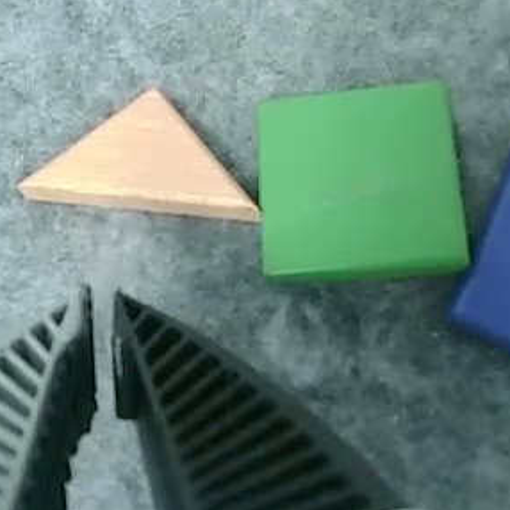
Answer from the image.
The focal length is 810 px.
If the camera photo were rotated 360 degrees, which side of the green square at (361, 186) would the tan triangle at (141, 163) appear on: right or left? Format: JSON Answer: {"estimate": "left"}
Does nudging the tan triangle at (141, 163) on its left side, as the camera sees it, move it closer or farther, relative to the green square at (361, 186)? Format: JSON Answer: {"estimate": "closer"}
